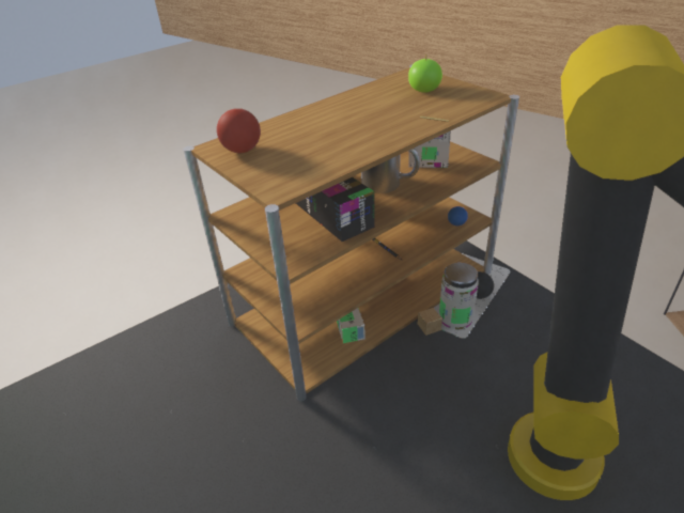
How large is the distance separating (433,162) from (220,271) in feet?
1.485

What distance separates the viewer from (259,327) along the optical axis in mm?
1059

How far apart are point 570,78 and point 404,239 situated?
1.915ft

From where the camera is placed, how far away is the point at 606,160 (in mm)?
460

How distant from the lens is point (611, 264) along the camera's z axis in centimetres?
54.0

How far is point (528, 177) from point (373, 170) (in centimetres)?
208.4

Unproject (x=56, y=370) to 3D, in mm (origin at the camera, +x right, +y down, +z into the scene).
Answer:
(-557, 222, 1010)

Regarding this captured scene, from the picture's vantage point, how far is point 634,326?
1926 millimetres

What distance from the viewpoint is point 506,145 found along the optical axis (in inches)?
38.42

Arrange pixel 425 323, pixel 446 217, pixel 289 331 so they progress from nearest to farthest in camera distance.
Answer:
pixel 289 331
pixel 425 323
pixel 446 217

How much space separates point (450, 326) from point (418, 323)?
0.063 meters

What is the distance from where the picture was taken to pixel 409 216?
891 mm

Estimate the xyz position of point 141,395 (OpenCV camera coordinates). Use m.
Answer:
(-0.367, 0.255, 0.952)

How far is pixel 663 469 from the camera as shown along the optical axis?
0.801 m

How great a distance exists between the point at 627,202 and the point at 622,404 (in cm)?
53.6

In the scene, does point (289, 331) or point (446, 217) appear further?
point (446, 217)

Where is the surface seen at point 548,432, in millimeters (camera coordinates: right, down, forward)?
(272, 232, 700)

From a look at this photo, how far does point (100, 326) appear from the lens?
6.751 ft

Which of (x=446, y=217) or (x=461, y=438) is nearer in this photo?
(x=461, y=438)

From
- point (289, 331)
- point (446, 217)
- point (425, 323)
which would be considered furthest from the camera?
point (446, 217)

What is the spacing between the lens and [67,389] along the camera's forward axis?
97.1cm

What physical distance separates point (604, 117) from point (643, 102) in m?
0.029
